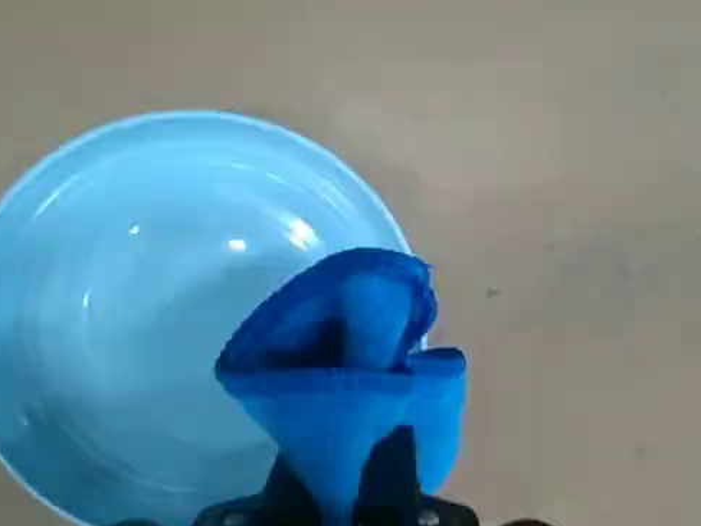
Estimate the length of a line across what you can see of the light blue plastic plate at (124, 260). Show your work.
Actual span: about 19.0 cm
Opposite edges: (36, 494), (267, 122)
Span in the image = sqrt((267 - 36)^2 + (494 - 122)^2) = 438 px
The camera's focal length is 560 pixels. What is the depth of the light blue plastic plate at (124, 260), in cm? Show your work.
Distance = focal length * actual span / span in the image = 560 * 19.0 / 438 = 24.3 cm
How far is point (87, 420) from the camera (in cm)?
25.6
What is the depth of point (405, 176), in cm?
27.5
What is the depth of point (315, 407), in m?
0.126
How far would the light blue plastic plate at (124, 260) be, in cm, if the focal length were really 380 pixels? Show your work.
Distance = focal length * actual span / span in the image = 380 * 19.0 / 438 = 16.5 cm
